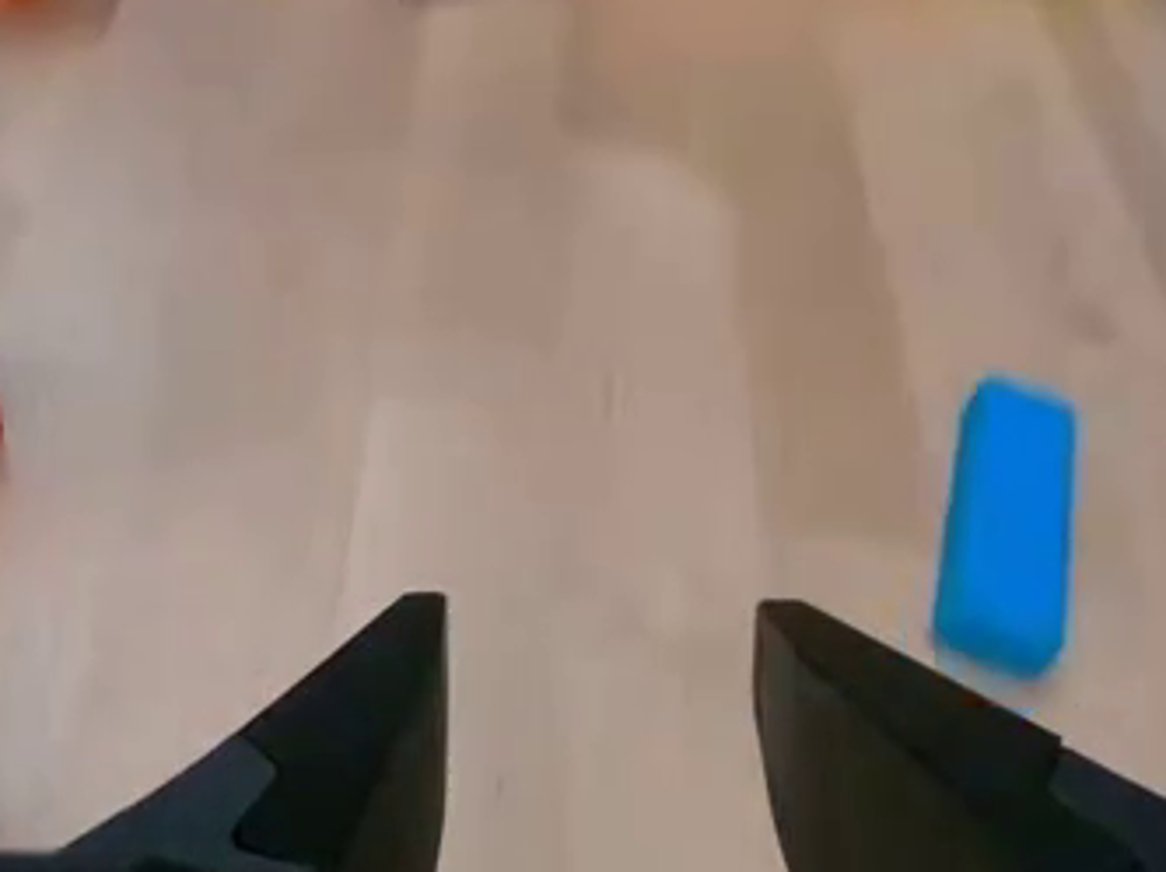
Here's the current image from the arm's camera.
Please work out how wide the long blue block @ x=1006, y=530 is. In cm, please. Answer in JSON.
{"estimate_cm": 2.9}

please estimate depth for the long blue block @ x=1006, y=530
In cm, please. Answer in JSON.
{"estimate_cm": 25.7}

